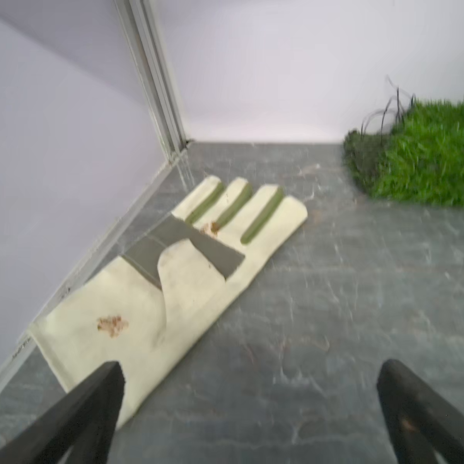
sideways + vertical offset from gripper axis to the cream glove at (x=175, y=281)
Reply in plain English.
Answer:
In the gripper's own frame, pointing the fingers straight at the cream glove at (x=175, y=281) calls for a shift of 63 millimetres to the left and 61 millimetres down.
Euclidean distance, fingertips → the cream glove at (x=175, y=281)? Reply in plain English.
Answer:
The gap between the jaw tips and the cream glove is about 157 millimetres.
